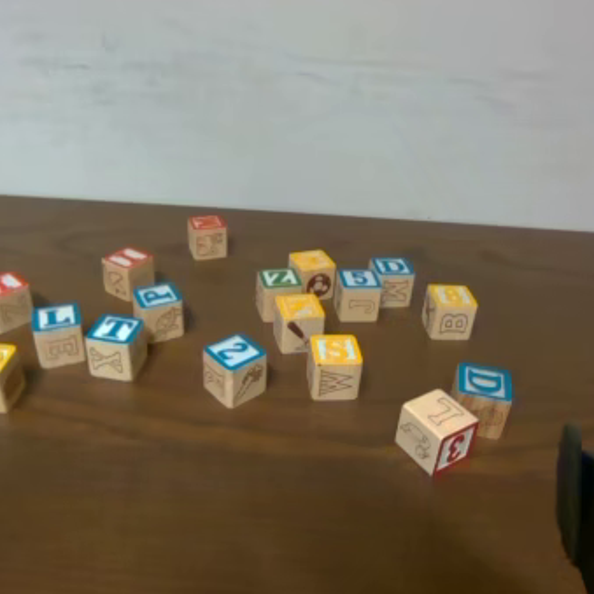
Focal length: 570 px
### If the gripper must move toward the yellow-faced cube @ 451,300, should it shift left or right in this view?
Right.

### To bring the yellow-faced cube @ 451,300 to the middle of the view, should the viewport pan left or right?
Right.

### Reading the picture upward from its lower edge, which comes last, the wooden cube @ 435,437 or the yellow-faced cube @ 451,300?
The yellow-faced cube.

